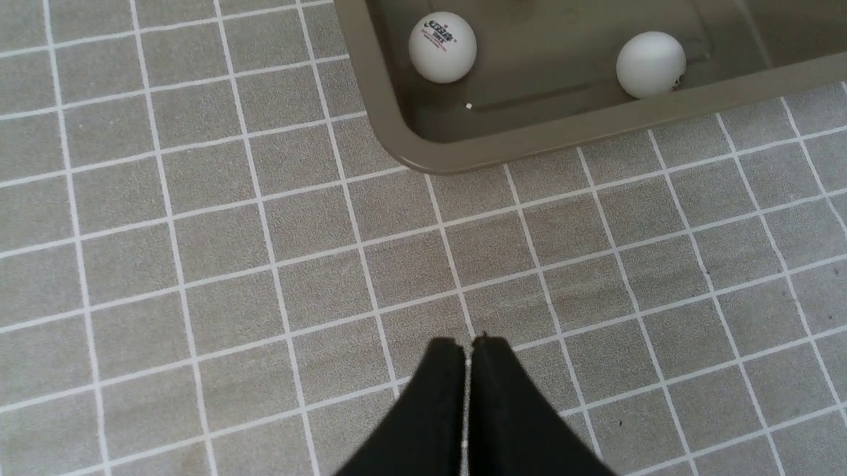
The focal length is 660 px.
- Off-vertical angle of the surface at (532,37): 89°
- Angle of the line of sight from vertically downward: 17°
